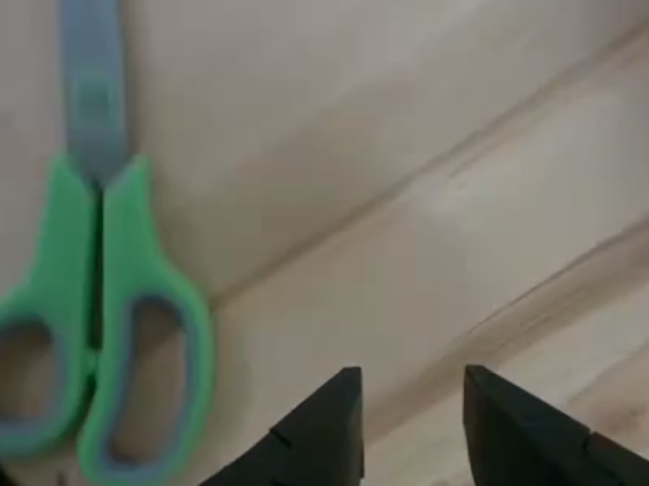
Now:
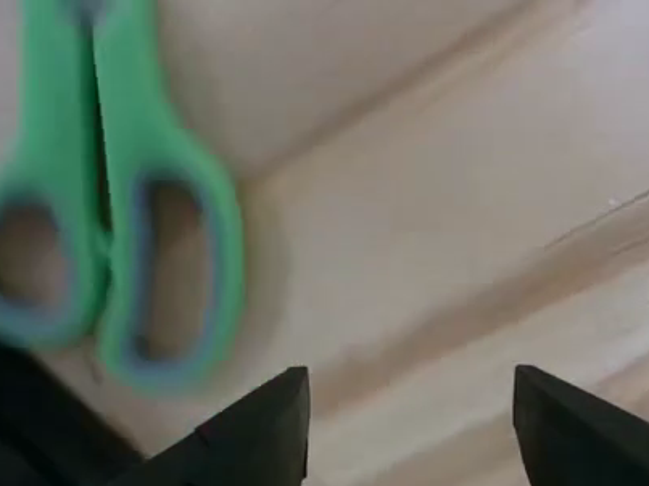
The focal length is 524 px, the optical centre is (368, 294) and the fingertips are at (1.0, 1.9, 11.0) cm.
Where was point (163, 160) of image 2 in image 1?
[150, 283]
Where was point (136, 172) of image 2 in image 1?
[127, 295]
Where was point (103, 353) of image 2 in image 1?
[80, 456]
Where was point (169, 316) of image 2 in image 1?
[142, 418]
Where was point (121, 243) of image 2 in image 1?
[109, 352]
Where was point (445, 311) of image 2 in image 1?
[380, 397]
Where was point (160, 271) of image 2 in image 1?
[135, 380]
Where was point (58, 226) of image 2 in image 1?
[53, 337]
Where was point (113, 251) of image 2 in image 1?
[101, 361]
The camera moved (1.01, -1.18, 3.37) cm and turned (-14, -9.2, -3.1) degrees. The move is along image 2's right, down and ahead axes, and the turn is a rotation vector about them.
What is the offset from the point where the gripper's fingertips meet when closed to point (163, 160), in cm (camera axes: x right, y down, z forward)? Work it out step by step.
Match in image 1: (150, 283)
Lens distortion: small
Without the rotation = (150, 283) rotated by (14, 9.2, 3.1) degrees = (242, 146)
Disparity in x = 242 - 163 = 79 px
Pixels from centre = 242 - 368 = -126 px
Depth = (focal length · move right - pixels from centre · move ahead) / disparity = (524 · 1.01 - (-126) · 3.37) / 79 = (529.24 - (-424.62)) / 79 = 953.86 / 79 = 12.1 cm
Right of the camera = (x - centre x) · depth / focal length = (163 - 368) · 12.1 / 524 = -4.7 cm
Down from the camera = (y - centre y) · depth / focal length = (160 - 294) · 12.1 / 524 = -3.1 cm
Offset = (right, down, depth) - fingertips = (-4.7, -3.1, 12.1) - (1.0, 1.9, 11.0) = (-5.7, -5.0, 1.1) cm
Between the fingers? no
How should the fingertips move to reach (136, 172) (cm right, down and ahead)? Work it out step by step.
Match in image 1: (127, 295)
Lens distortion: small
Without the rotation = (127, 295) rotated by (14, 9.2, 3.1) degrees = (221, 157)
Disparity in x = 221 - 136 = 85 px
Pixels from centre = 221 - 368 = -147 px
Depth = (focal length · move right - pixels from centre · move ahead) / disparity = (524 · 1.01 - (-147) · 3.37) / 85 = (529.24 - (-495.39)) / 85 = 1024.63 / 85 = 12.1 cm
Right of the camera = (x - centre x) · depth / focal length = (136 - 368) · 12.1 / 524 = -5.4 cm
Down from the camera = (y - centre y) · depth / focal length = (172 - 294) · 12.1 / 524 = -2.8 cm
Offset = (right, down, depth) - fingertips = (-5.4, -2.8, 12.1) - (1.0, 1.9, 11.0) = (-6.4, -4.7, 1.1) cm
Between the fingers? no
